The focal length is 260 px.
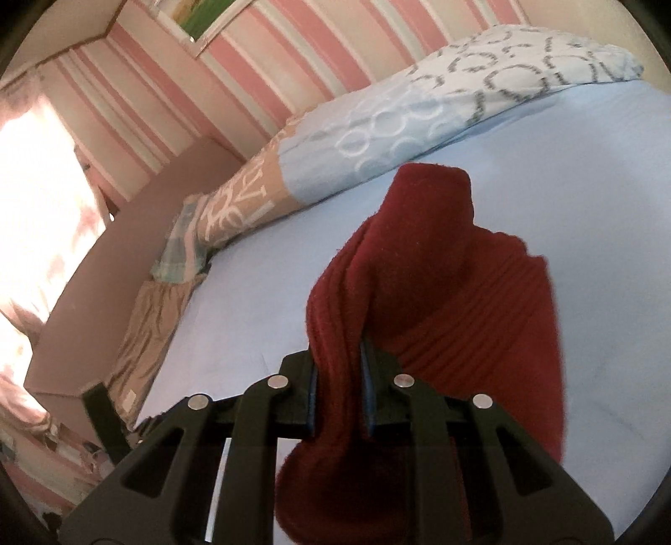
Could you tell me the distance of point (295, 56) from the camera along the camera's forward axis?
3.672ft

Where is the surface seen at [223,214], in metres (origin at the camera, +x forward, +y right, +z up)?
(0.872, -0.409, 0.200)

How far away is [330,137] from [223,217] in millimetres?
498

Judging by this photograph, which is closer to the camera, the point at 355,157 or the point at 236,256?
the point at 355,157

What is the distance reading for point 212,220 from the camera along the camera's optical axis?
3.029ft

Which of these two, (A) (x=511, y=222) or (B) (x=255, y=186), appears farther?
(B) (x=255, y=186)

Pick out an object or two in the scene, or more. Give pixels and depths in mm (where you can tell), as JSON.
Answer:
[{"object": "light blue bed sheet", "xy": [260, 318], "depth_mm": 517}, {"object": "striped pink wall", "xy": [273, 63], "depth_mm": 1157}, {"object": "dark red knitted garment", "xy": [440, 293]}]

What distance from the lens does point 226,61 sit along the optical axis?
1143 mm

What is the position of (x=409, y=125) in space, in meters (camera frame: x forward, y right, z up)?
(0.509, 0.170, 0.328)

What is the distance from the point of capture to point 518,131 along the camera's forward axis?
0.38m

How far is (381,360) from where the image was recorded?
0.08 meters

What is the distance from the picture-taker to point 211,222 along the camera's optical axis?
3.065 ft

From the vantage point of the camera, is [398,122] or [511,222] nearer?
[511,222]

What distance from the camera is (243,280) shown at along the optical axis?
698 mm

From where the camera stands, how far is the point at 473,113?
0.44m

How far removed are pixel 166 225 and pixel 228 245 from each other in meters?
0.50

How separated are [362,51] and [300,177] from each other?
1.04 meters

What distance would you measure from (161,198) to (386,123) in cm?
130.8
